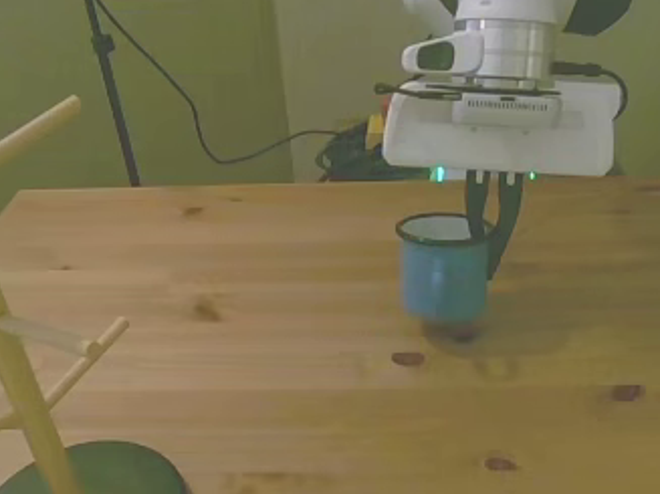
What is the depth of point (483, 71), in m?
0.645
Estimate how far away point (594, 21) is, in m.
0.727
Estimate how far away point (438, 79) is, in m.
0.662
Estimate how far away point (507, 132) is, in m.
0.674
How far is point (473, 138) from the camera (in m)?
0.677
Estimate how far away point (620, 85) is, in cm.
67.5
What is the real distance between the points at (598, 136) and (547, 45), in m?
0.088
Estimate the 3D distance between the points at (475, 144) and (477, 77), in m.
0.056
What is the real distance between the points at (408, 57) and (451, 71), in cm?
3.7
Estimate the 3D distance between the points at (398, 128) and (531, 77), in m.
0.118
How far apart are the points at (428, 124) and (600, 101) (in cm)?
14.4
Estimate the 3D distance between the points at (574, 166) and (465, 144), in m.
0.094
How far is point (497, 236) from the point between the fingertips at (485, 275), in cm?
4.0
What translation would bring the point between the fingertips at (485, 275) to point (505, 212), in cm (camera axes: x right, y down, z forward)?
1.4, -5.6, -2.3
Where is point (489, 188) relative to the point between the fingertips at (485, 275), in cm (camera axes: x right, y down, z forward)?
0.0, -7.7, -2.6
